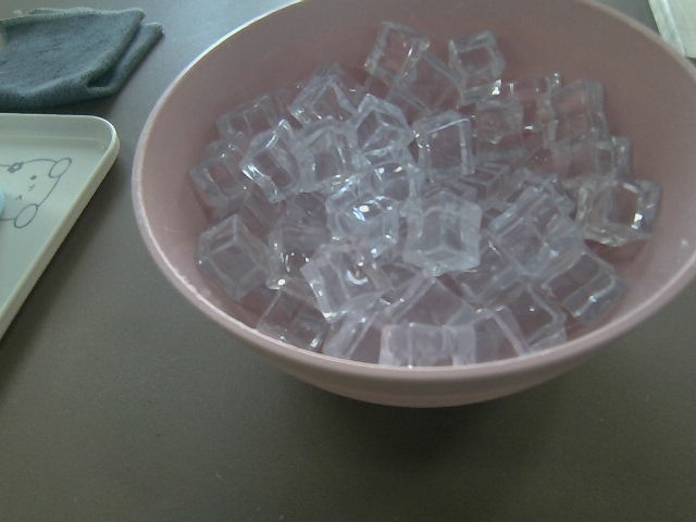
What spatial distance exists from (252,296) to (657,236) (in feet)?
0.48

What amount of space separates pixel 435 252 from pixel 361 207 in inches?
1.40

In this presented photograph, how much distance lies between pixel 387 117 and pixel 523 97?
0.06 m

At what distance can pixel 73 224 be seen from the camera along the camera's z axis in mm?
296

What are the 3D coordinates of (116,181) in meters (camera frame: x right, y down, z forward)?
(-0.145, -0.052, 0.318)

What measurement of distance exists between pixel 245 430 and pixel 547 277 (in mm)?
137

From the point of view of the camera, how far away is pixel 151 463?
0.21m

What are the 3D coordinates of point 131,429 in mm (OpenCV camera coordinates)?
(-95, 72, 222)

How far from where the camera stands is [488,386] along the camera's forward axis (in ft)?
0.43

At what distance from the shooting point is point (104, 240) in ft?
0.95

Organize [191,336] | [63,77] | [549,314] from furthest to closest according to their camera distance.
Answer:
[63,77], [191,336], [549,314]

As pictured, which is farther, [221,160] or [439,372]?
[221,160]

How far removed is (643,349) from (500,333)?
0.333 ft

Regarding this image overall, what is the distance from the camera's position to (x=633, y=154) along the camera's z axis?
20.1 centimetres

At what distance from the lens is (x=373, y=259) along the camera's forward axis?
185 mm

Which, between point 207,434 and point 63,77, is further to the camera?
point 63,77

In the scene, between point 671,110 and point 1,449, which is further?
point 1,449

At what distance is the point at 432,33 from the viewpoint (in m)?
0.24

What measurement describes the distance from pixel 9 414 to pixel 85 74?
9.79 inches

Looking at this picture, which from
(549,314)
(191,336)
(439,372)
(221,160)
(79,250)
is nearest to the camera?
(439,372)

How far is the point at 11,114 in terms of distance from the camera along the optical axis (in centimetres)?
35.9

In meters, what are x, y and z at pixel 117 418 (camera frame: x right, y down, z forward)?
(-0.103, 0.069, 0.225)

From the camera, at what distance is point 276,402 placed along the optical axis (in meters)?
0.22
